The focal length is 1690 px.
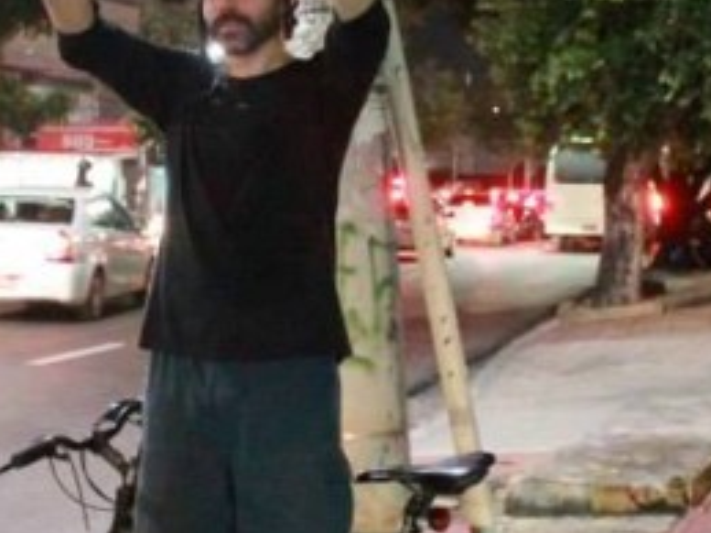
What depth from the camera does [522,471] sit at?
9.12 metres

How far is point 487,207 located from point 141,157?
16759mm

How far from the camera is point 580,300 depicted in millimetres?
24591

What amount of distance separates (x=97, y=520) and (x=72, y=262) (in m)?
10.7

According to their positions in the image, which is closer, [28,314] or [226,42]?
[226,42]

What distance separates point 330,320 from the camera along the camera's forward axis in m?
3.44

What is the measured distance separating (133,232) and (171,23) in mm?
30159

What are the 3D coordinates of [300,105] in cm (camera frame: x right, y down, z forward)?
(-11, -32, 339)

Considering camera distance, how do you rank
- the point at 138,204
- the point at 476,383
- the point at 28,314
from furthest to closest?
1. the point at 138,204
2. the point at 28,314
3. the point at 476,383

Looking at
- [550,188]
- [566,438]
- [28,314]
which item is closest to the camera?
[566,438]

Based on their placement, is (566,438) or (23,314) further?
(23,314)

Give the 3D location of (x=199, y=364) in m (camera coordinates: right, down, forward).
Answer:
(-0.31, 0.20, 3.40)

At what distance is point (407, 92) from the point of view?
656 cm

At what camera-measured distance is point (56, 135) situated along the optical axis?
116 ft

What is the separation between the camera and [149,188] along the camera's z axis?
37860 mm

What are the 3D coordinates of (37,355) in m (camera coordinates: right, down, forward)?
(-3.16, 0.89, 16.62)

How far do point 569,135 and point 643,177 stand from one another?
2.57 meters

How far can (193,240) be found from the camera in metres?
3.40

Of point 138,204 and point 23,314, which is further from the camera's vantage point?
point 138,204

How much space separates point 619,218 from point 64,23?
20.9m

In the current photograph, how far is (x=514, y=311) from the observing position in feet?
78.6

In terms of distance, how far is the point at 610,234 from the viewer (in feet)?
79.2

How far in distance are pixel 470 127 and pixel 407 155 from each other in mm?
74443
